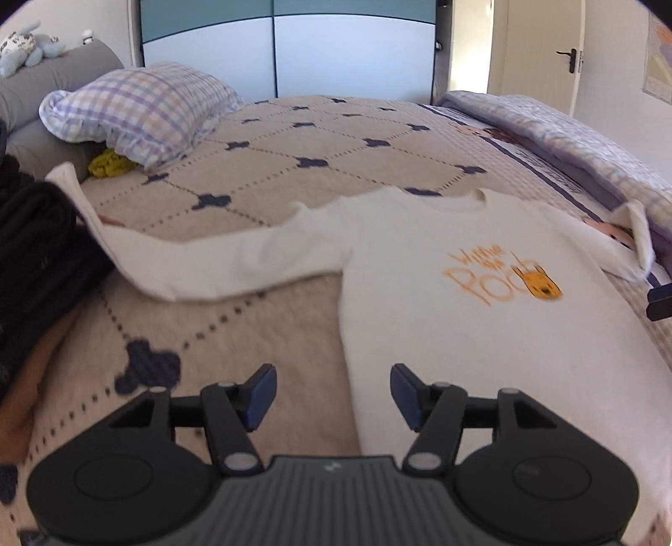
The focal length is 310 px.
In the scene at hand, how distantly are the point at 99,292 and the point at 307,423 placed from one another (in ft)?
0.868

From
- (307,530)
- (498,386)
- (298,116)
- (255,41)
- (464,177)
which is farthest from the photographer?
(255,41)

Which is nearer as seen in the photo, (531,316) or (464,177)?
(531,316)

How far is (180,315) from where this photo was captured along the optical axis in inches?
10.17

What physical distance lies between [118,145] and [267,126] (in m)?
0.396

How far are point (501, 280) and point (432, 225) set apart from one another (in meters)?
0.107

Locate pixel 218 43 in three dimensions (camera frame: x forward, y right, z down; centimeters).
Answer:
(114.3, -58.6, -129.9)

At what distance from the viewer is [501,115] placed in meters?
0.768

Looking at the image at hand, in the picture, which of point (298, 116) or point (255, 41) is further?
point (255, 41)

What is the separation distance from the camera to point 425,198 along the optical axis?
40.0 centimetres

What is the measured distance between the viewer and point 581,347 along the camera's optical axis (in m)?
0.221

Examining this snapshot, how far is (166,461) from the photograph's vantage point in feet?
0.177

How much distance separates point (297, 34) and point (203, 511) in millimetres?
1779

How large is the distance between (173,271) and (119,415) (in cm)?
25.5

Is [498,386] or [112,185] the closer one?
[498,386]

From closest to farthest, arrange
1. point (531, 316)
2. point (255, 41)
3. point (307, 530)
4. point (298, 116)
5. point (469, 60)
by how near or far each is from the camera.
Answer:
1. point (307, 530)
2. point (531, 316)
3. point (298, 116)
4. point (255, 41)
5. point (469, 60)

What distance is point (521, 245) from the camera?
0.335 m

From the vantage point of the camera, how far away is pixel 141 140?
52.8 cm

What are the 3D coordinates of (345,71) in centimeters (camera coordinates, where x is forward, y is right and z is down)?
(134.7, 6.5, -117.9)

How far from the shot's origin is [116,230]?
26.9 cm

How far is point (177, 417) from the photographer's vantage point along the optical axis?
8.5 centimetres

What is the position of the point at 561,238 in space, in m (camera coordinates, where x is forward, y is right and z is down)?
(0.342, 0.313, -0.078)

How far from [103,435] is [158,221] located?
0.401m
